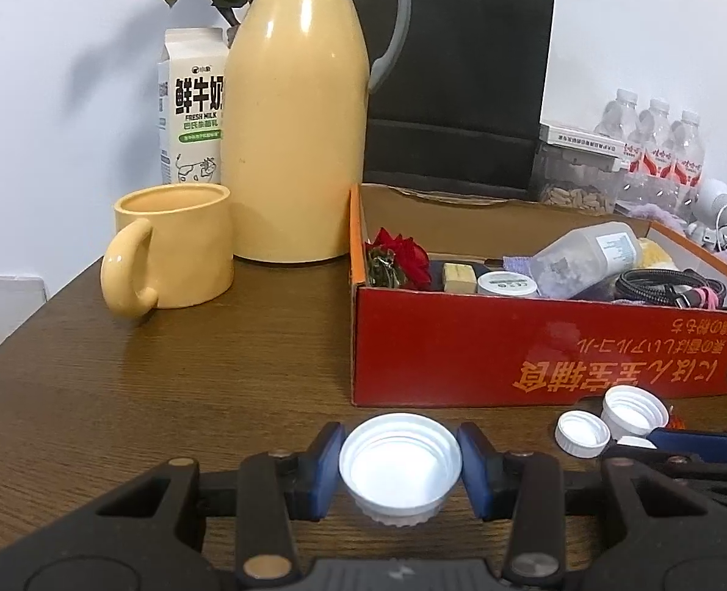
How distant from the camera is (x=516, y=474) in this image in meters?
0.100

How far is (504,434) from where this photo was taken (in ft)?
0.728

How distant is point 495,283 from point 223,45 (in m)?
0.396

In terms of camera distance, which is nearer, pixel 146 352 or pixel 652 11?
pixel 146 352

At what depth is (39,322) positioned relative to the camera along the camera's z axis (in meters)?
0.296

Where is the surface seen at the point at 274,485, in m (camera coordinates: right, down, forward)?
(-0.019, 0.038, 0.086)

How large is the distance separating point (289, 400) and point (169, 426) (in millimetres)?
67

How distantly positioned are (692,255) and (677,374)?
0.628 ft

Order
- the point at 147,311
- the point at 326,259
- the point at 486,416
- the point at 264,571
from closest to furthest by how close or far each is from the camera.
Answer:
the point at 264,571 < the point at 486,416 < the point at 147,311 < the point at 326,259

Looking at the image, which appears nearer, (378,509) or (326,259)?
(378,509)

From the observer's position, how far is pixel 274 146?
0.367 meters

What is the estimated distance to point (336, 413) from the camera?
234 mm

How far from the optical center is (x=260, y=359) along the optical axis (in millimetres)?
276

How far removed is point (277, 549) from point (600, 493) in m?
0.073

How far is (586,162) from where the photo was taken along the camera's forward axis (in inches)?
18.80

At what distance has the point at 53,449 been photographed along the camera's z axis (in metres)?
0.187

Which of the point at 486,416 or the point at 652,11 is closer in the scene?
the point at 486,416

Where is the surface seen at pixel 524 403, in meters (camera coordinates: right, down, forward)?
(0.090, 0.060, 0.240)

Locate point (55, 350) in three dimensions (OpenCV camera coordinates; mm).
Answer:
(-218, 35, 266)

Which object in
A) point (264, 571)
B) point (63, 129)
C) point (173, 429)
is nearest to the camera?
point (264, 571)

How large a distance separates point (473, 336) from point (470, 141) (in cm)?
35.8

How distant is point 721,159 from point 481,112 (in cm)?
48.1

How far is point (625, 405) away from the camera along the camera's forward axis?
22.1 centimetres
